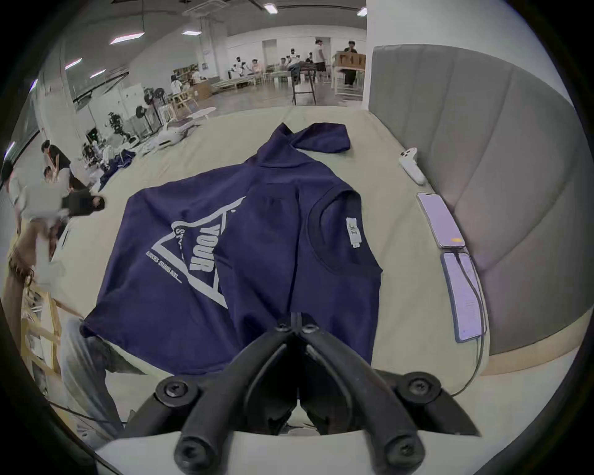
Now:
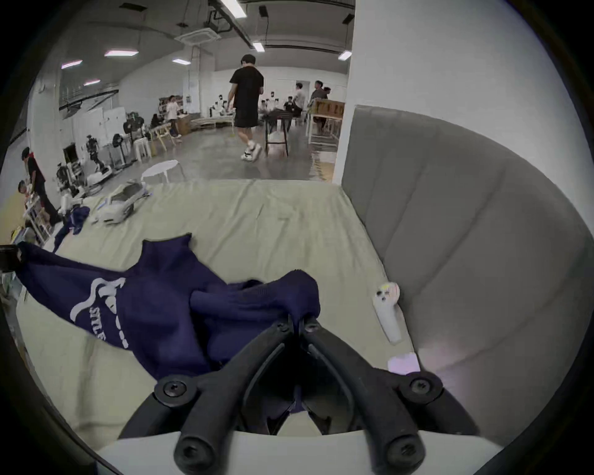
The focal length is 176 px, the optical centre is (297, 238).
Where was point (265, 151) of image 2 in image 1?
[292, 101]
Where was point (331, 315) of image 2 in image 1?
[367, 165]
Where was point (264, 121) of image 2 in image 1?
[288, 75]
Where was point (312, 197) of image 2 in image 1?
[344, 115]
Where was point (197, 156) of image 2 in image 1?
[225, 113]
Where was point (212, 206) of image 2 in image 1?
[262, 121]
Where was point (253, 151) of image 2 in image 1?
[281, 103]
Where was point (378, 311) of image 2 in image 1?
[403, 166]
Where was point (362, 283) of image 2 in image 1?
[389, 155]
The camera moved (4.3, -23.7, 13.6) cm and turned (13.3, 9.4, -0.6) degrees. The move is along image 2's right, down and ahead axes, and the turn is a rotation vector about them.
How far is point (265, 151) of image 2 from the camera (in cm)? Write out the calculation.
Match in image 1: (292, 101)
Lens distortion: too large to triangulate
Estimated depth ≈ 261.1 cm
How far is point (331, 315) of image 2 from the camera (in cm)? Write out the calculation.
Match in image 1: (367, 165)
Lens distortion: too large to triangulate
Estimated depth ≈ 32.2 cm
